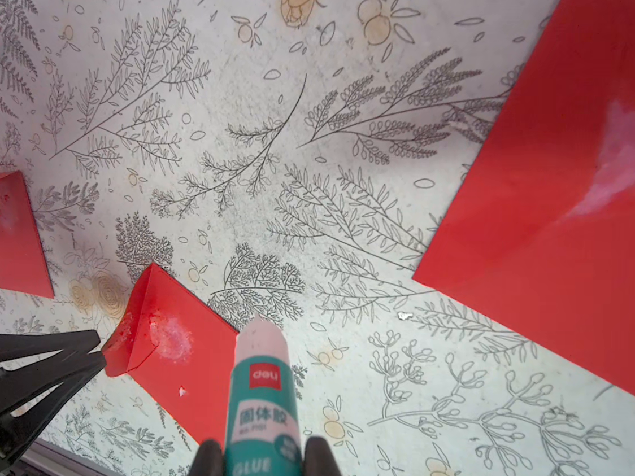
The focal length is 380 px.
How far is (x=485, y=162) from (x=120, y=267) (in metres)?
0.247

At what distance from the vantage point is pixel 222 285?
0.234 meters

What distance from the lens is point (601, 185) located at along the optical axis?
5.88 inches

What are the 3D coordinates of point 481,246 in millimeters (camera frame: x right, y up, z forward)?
(65, -4, 168)

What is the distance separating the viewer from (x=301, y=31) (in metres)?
0.176

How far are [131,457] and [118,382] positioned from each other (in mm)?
79

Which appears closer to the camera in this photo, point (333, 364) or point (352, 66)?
point (352, 66)

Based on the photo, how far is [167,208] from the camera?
236 mm

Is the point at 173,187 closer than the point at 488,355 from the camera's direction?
No

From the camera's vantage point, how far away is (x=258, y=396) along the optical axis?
92 mm

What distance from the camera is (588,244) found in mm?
155

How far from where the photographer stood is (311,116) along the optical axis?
18.4cm

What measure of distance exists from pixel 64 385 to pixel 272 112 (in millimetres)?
202

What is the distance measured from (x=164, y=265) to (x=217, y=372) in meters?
0.079

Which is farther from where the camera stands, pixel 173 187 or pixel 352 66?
pixel 173 187

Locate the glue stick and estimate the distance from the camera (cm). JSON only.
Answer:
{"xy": [255, 378], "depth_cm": 9.6}

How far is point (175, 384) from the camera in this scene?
0.277 meters

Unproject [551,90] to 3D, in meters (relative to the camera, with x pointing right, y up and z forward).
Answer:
(0.079, 0.048, 0.147)
